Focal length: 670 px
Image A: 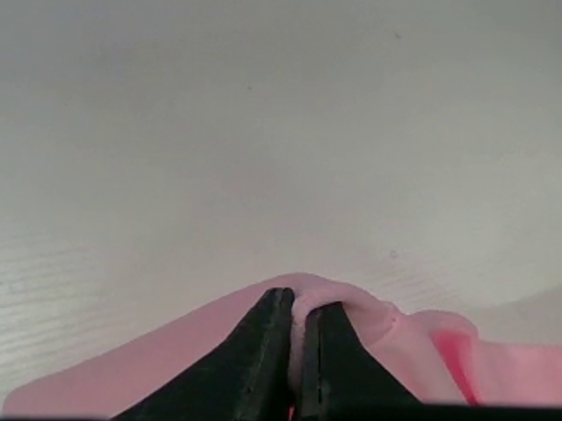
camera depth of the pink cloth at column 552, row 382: 13.4 in
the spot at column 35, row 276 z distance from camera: 11.9 in
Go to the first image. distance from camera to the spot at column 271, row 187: 13.5 in
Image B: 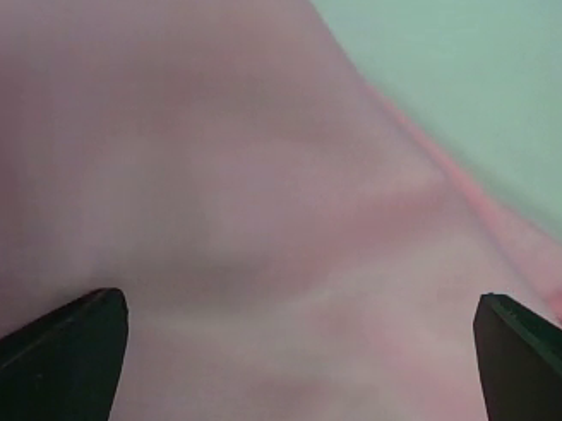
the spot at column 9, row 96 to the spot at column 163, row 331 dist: 2.6 in
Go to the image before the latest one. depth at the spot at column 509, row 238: 14.7 in
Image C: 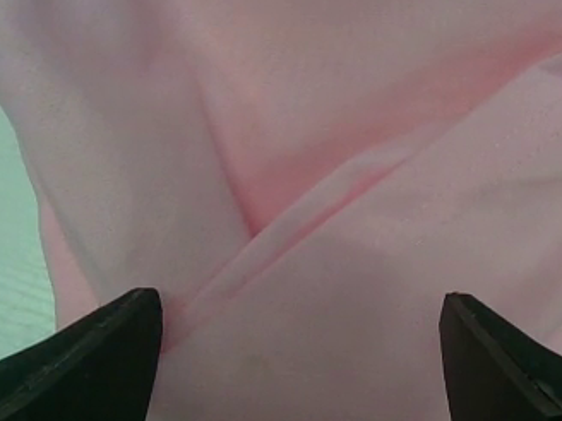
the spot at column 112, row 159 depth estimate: 6.5 in
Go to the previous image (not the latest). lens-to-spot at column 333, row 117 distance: 7.6 in
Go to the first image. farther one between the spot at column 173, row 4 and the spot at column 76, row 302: the spot at column 173, row 4
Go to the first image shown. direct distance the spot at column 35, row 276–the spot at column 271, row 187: 4.7 in
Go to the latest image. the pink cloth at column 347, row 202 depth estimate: 6.7 in
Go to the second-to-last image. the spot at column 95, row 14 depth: 5.7 in
